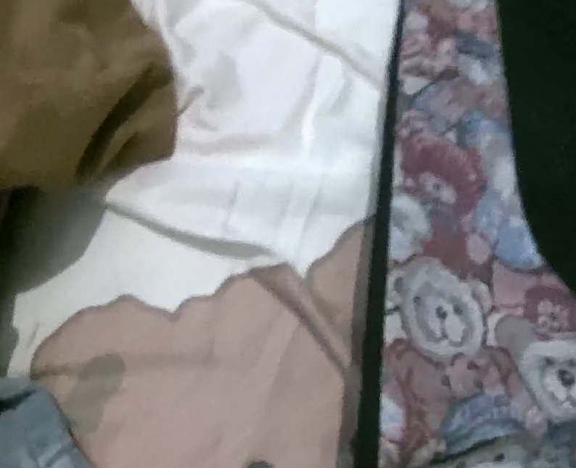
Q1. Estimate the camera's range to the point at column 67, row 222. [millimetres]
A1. 219

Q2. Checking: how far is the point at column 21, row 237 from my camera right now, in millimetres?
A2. 217

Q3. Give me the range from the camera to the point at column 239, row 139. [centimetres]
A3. 23.5

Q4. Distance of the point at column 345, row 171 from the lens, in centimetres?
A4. 23.0

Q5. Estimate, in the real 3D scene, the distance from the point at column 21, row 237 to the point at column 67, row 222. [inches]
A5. 0.9

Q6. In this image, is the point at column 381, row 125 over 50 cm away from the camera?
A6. no

